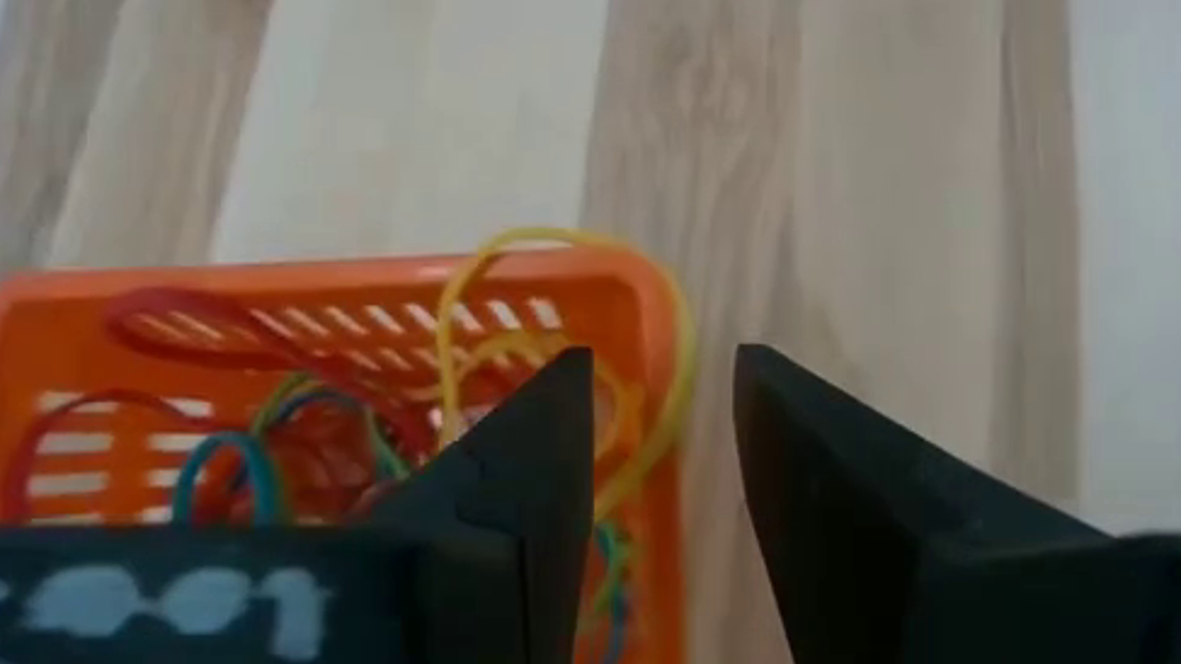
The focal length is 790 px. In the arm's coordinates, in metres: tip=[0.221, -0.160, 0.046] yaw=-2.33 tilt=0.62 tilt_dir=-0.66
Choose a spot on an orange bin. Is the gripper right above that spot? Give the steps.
Orange bin: pixel (347, 308)
Going straight down, the gripper lands at: (671, 384)
Offset right in the image ≈ -0.053 m
Offset up in the image ≈ 0.015 m
Image right, in the arm's axes = (cos(yaw), sin(yaw)) = (cos(-2.33), sin(-2.33)) = (-0.688, -0.725)
Image up, in the arm's axes = (-sin(yaw), cos(yaw)) = (0.725, -0.688)
Move = offset right · image right + offset up · image up = -0.053 · (-0.688, -0.725) + 0.015 · (0.725, -0.688) = (0.047, 0.028) m
New position = tip + move = (0.221, -0.160) + (0.047, 0.028) = (0.268, -0.132) m
Distance to move = √(0.047² + 0.028²) = 0.055 m
Lined up (within 0.02 m)? 0.055 ≥ 0.02, so no
